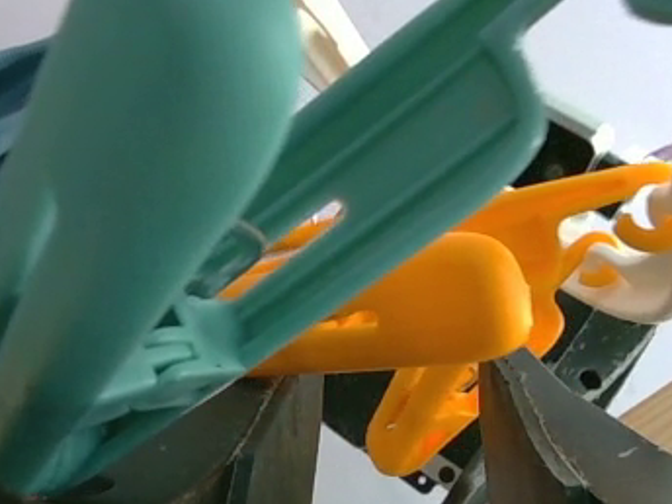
Query: Using depth, how far is the teal clothespin located at (403, 147) from point (385, 83)? Tell me briefly.
Result: Roughly 0.3 inches.
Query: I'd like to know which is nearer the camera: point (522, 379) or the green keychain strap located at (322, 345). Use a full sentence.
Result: I don't see any green keychain strap in this image.
Query: Hey, which is nearer the camera, point (342, 172) or point (569, 84)? Tell me briefly.
Result: Looks like point (342, 172).
